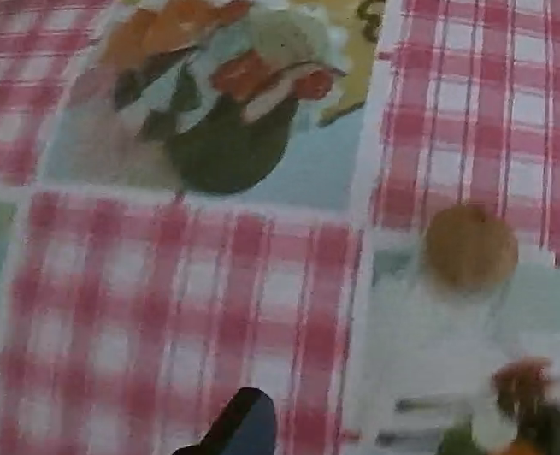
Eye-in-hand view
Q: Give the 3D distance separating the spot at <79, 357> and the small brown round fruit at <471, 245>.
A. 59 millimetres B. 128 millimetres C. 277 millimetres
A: B. 128 millimetres
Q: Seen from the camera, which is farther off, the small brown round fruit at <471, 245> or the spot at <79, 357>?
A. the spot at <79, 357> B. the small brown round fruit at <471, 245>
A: A. the spot at <79, 357>
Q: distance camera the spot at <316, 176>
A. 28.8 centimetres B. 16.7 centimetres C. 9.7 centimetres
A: B. 16.7 centimetres
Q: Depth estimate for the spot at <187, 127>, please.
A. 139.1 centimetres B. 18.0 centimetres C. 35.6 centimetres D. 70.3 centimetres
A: B. 18.0 centimetres
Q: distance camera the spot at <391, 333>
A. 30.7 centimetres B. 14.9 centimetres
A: B. 14.9 centimetres
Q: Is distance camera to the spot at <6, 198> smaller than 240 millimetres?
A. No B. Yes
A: B. Yes
